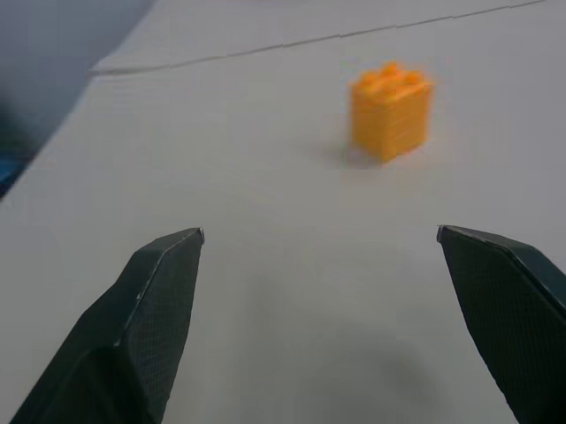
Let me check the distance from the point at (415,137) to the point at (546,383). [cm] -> Around 14.6 centimetres.
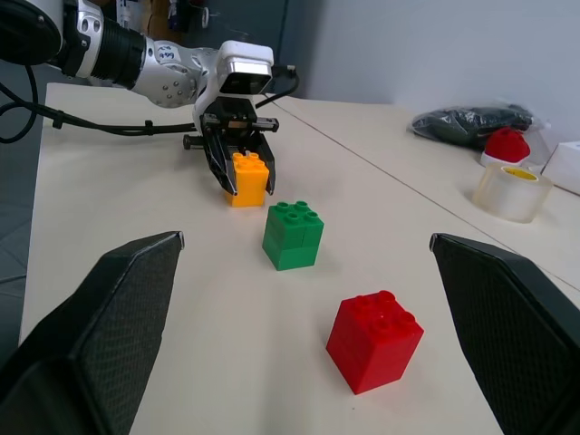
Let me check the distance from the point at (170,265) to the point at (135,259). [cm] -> Around 2.0 centimetres.
